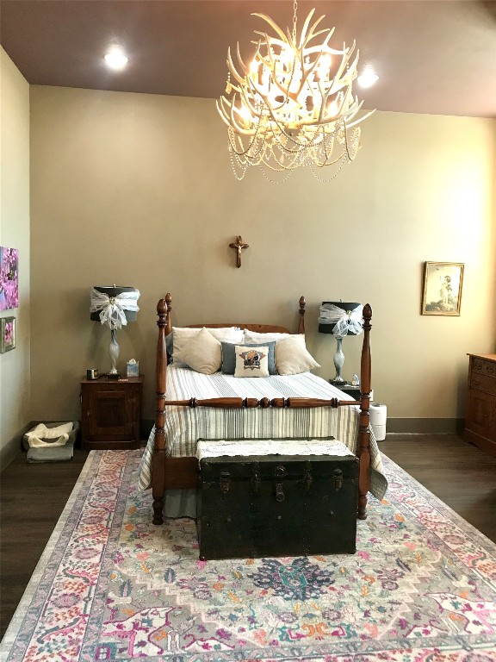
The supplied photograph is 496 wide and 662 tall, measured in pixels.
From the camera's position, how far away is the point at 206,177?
5465mm

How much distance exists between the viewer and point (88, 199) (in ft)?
17.5

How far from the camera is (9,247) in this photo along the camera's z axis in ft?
15.2

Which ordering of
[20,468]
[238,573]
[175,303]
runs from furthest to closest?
[175,303] > [20,468] > [238,573]

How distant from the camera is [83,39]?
4.10 m

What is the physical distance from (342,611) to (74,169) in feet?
14.3

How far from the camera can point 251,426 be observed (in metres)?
3.61

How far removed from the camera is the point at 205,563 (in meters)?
3.07

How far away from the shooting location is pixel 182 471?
11.6 feet

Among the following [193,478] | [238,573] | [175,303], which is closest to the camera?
[238,573]

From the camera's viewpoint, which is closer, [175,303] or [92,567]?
[92,567]

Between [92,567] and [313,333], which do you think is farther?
[313,333]

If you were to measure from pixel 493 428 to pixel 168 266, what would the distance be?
337cm

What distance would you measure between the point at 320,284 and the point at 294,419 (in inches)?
91.7

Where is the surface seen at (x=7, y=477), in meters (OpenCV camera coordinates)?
(-1.82, 1.10, 4.30)

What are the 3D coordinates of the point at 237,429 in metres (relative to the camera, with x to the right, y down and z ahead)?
(-0.07, 0.62, 3.60)

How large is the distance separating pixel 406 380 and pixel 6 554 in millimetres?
4101

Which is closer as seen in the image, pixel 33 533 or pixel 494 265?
pixel 33 533

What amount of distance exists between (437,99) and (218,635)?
15.7 feet

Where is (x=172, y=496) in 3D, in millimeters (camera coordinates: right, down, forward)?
(-478, 1046, 3615)

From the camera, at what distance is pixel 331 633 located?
2.47m

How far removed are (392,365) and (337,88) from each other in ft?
11.1

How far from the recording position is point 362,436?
12.1 ft
